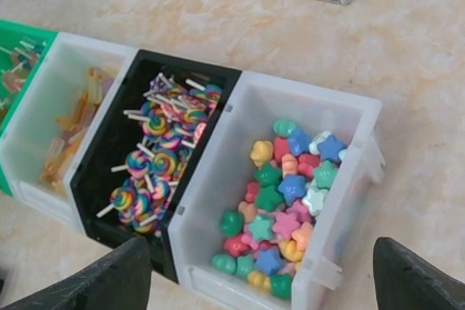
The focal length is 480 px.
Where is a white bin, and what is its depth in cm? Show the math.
Location: (269, 99)
Endpoints: (228, 307), (332, 90)
Apparent span = √((332 - 228)² + (307 - 90)²) = 241 px
Physical span ≈ 18.4 cm
Depth = focal length · physical span / apparent span = 480 · 18.4 / 241 = 36.6 cm
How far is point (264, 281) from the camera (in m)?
0.386
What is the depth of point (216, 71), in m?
0.404
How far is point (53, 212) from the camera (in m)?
0.487
